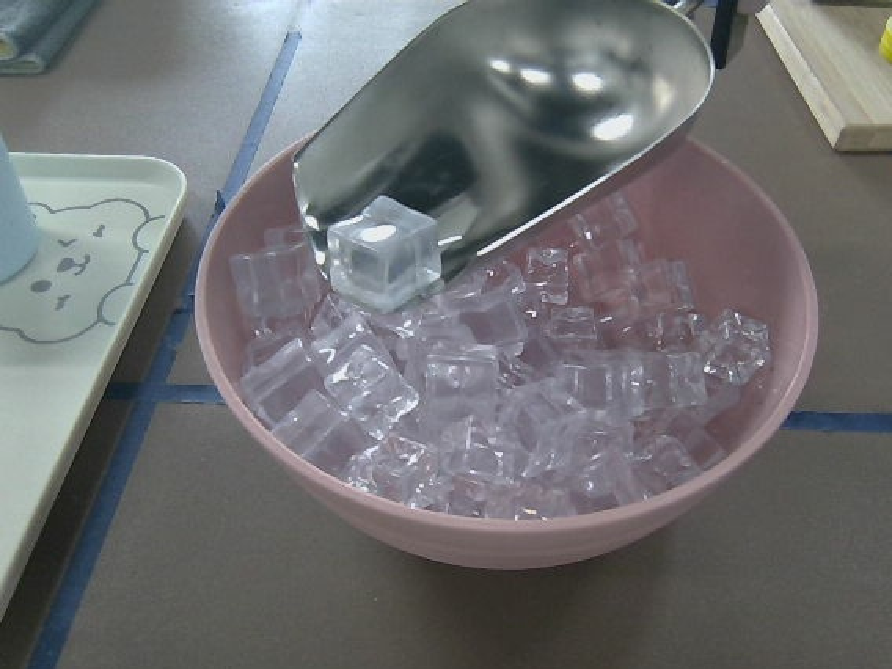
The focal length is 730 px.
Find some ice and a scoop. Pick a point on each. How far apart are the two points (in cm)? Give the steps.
Ice: pixel (399, 234), depth ≈ 21.5 cm
Scoop: pixel (522, 109), depth ≈ 24.1 cm
Gap across the image ≈ 5.9 cm
Depth gap = 24.1 - 21.5 = 2.6 cm
Distance = √(gap across the image² + depth gap²) = √(5.9² + 2.6²) = 6.4 cm
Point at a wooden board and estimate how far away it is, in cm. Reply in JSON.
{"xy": [867, 102], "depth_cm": 45.4}
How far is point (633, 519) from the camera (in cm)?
18.7
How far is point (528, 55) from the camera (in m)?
0.244
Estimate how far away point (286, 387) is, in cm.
22.3
